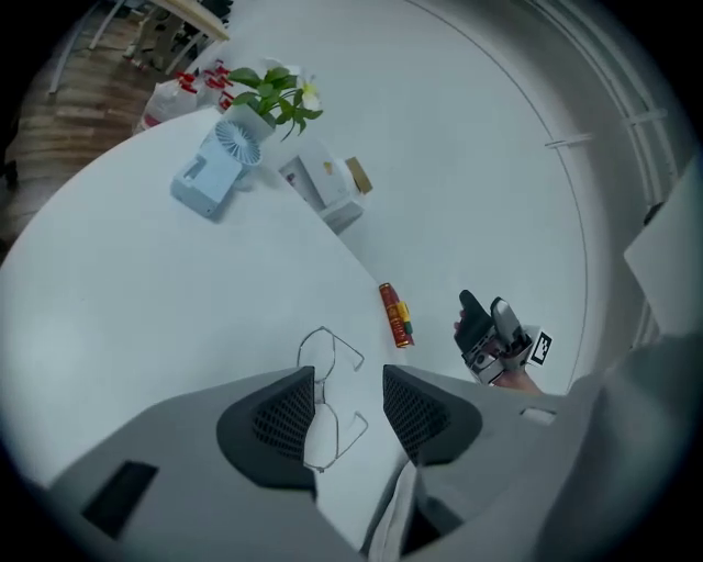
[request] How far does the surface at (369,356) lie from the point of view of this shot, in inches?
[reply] About 14 inches from the camera.
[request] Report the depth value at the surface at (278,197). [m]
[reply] Estimated at 0.25 meters.
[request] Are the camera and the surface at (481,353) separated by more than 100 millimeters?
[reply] Yes.
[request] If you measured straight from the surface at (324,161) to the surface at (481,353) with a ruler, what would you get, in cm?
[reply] About 70 centimeters.
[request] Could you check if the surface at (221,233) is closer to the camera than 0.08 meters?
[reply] No.
